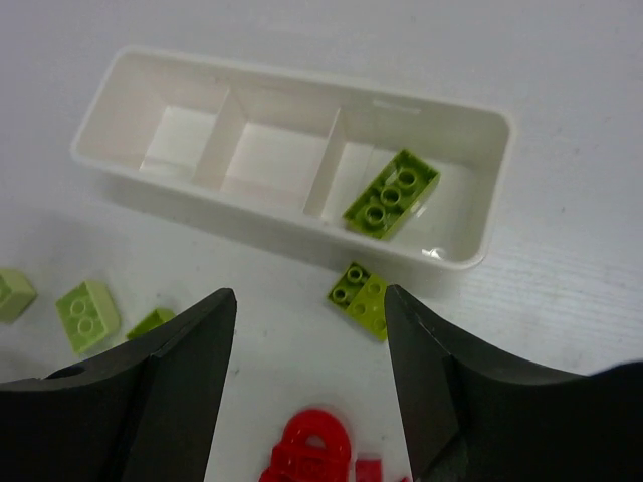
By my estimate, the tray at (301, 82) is 0.257 metres from the camera.
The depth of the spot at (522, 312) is 0.251 metres.
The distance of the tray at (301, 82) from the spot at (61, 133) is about 0.257 metres.
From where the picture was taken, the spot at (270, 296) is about 0.288 metres away.
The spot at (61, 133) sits 0.368 metres from the camera.
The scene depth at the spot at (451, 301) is 0.261 metres.
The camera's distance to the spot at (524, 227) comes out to 0.263 metres.
